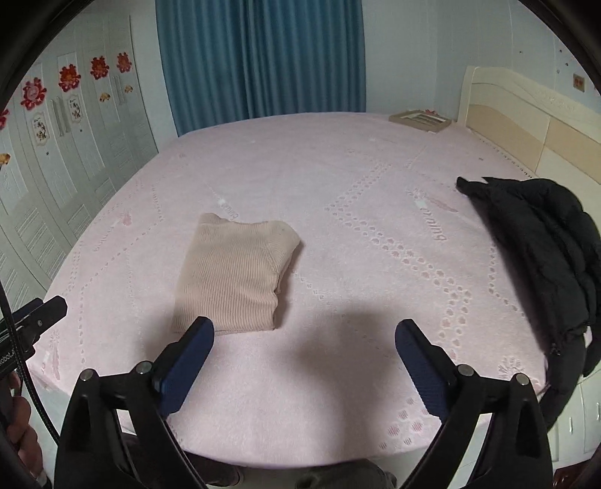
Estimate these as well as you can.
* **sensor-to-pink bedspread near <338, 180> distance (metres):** 0.66
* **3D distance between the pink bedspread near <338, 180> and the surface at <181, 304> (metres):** 0.54
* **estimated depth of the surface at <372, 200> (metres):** 0.58
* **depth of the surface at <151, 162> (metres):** 1.04
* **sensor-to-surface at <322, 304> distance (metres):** 0.37
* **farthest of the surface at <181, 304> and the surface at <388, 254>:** surface at <388, 254>
